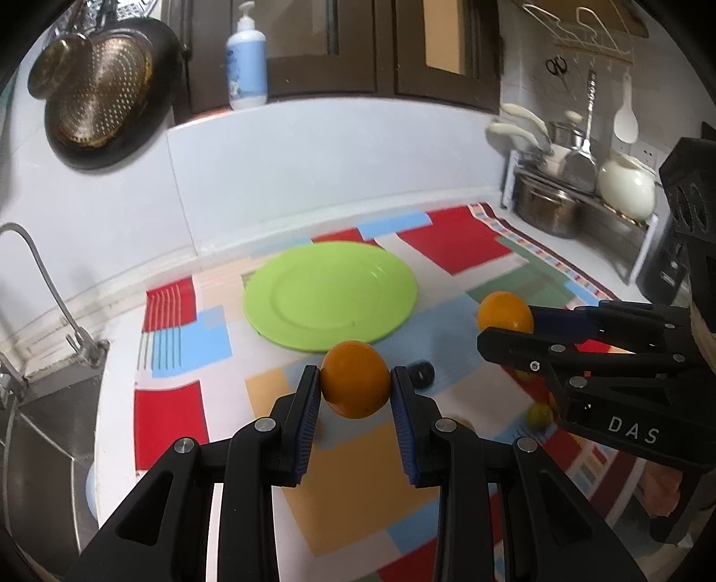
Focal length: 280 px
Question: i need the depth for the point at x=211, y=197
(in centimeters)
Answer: About 34.3 cm.

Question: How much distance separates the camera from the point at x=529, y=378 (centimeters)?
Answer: About 22.9 cm.

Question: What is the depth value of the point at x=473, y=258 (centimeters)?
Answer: About 42.1 cm.

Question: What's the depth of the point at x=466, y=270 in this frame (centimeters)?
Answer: About 39.5 cm.

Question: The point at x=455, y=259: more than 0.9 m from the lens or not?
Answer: No.

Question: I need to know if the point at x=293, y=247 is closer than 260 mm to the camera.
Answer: No.

